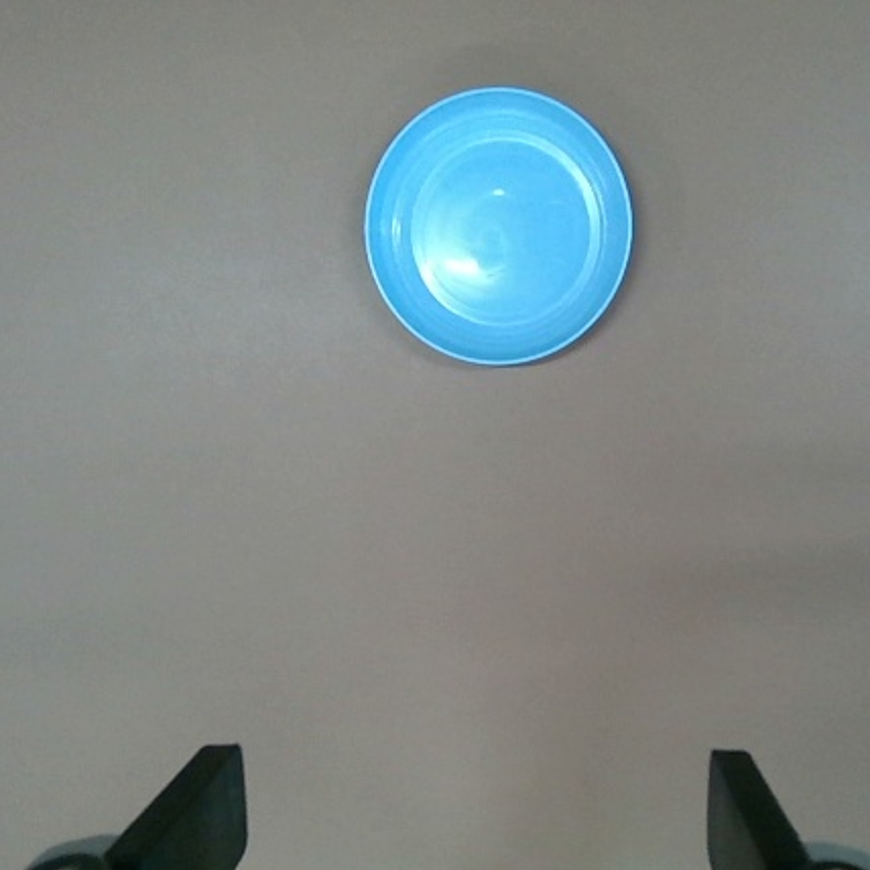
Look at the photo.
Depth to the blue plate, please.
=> 60.3 cm.
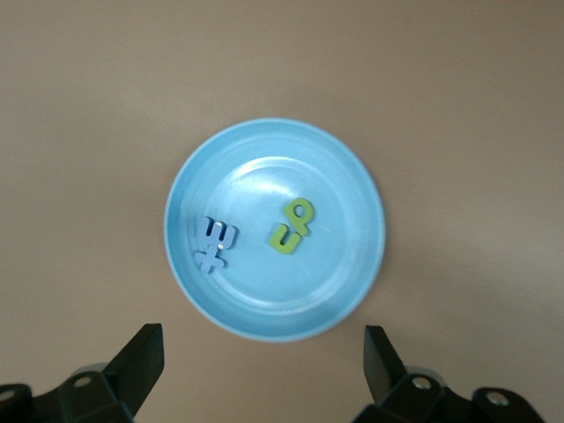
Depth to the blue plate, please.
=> 32.6 cm.
